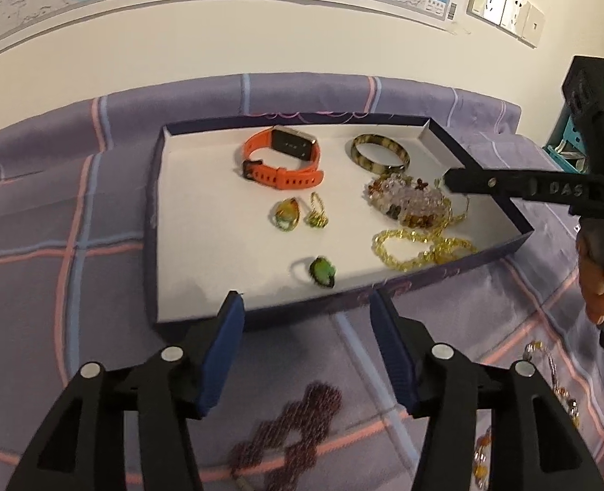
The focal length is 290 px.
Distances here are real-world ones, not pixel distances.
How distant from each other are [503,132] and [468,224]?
434mm

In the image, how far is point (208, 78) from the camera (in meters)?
0.276

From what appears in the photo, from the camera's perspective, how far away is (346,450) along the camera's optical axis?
0.405 feet

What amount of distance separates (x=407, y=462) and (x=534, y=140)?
2.910ft

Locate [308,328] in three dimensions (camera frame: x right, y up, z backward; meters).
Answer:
(0.004, -0.048, -0.167)

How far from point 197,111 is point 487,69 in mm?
494

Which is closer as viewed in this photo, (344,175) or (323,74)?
(344,175)

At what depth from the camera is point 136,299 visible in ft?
0.518

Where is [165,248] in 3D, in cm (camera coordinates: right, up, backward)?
(-9.2, -0.4, -18.3)

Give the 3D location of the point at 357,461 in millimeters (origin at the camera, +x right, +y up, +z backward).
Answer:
(28, -112, -120)

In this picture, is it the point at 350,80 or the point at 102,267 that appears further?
the point at 350,80

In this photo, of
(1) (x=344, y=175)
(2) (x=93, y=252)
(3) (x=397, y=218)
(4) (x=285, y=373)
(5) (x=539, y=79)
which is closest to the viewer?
(4) (x=285, y=373)

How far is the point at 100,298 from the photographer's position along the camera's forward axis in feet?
0.499

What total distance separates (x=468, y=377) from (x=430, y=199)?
196mm

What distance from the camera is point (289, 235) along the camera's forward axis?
20.5cm

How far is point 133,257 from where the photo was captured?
0.576ft

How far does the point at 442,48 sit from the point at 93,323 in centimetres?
52.2

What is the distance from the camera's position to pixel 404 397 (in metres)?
0.071

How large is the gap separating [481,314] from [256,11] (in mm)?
355

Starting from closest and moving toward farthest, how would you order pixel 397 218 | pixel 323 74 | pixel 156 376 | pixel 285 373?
1. pixel 156 376
2. pixel 285 373
3. pixel 397 218
4. pixel 323 74

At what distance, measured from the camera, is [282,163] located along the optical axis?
25.3 cm

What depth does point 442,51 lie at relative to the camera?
1.109 feet

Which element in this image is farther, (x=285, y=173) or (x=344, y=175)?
(x=344, y=175)
